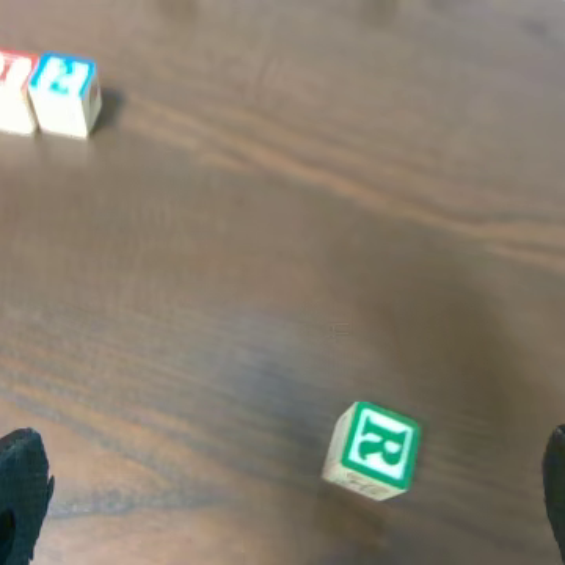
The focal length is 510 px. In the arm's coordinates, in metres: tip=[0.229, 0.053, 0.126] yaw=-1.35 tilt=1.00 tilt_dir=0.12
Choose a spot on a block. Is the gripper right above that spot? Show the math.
Block: pixel (377, 437)
Where the gripper would land: (232, 540)
Gap right in the image ≈ 0.056 m
Gap up in the image ≈ 0.038 m
Image right, in the arm's axes = (cos(yaw), sin(yaw)) = (cos(-1.35), sin(-1.35)) = (0.219, -0.976)
Image up, in the arm's axes = (-sin(yaw), cos(yaw)) = (0.976, 0.219)
Move = gap right × image right + gap up × image up = 0.056 × (0.219, -0.976) + 0.038 × (0.976, 0.219) = (0.049, -0.046) m
Goal = tip + move = (0.229, 0.053) + (0.049, -0.046) = (0.278, 0.007) m
Distance to move = √(0.049² + (-0.046)²) = 0.067 m
Lined up (within 0.02 m)? 0.067 ≥ 0.02, so no
